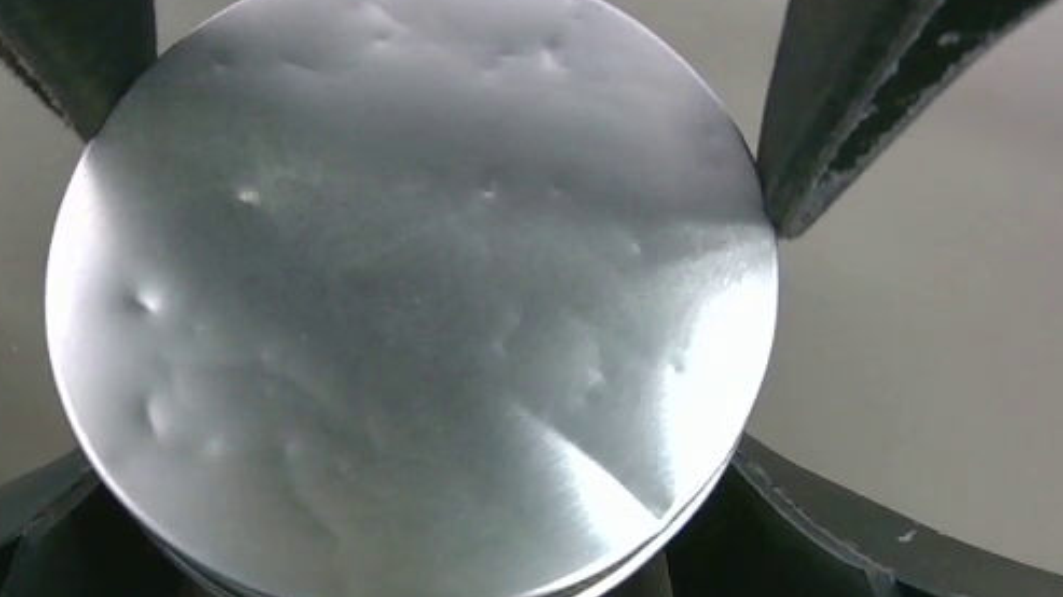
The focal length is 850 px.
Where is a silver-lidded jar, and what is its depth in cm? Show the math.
Location: (412, 268)
Edge pixels: (164, 548), (665, 48)
Size in pixels = sqrt((665 - 164)^2 + (548 - 48)^2) = 708 px
Real size: about 7.9 cm
Distance = focal length * real size / size in pixels = 850 * 7.9 / 708 = 9.5 cm
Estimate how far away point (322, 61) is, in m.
0.10
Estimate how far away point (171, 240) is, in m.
0.09
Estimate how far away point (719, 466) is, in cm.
8.2
